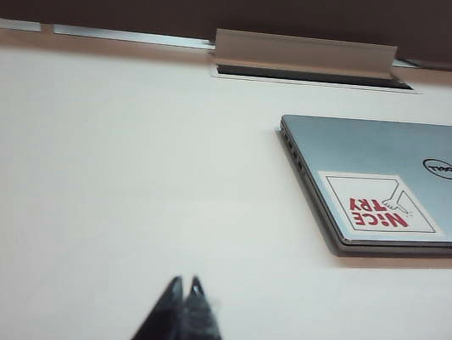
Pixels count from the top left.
Looking at the fingertips, which is closer: the round logo or the slim silver-grey laptop?
Options: the round logo | the slim silver-grey laptop
the slim silver-grey laptop
